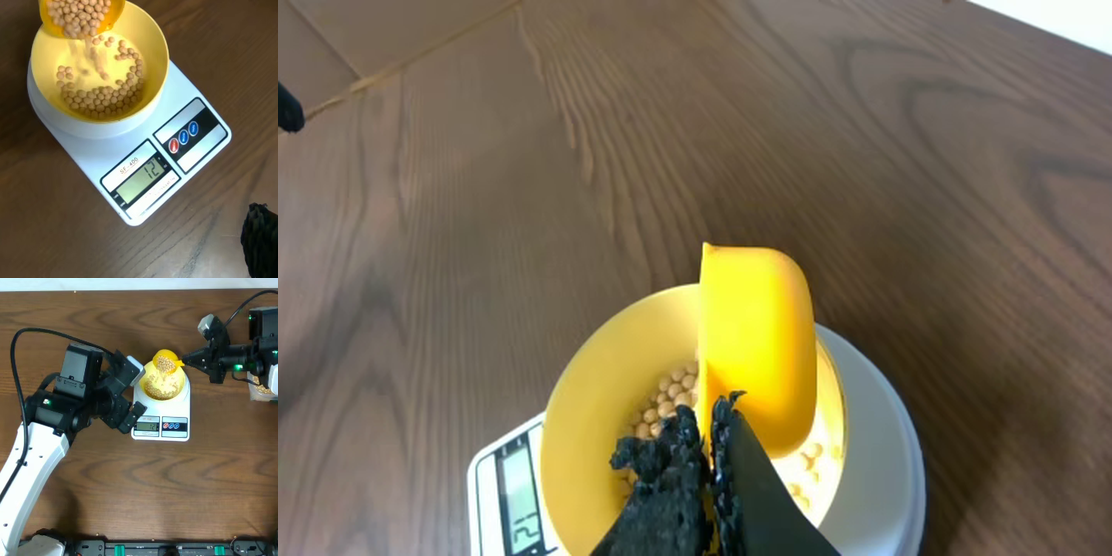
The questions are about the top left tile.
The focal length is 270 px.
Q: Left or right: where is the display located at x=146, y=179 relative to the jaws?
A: right
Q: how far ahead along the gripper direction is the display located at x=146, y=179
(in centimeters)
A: 15.4
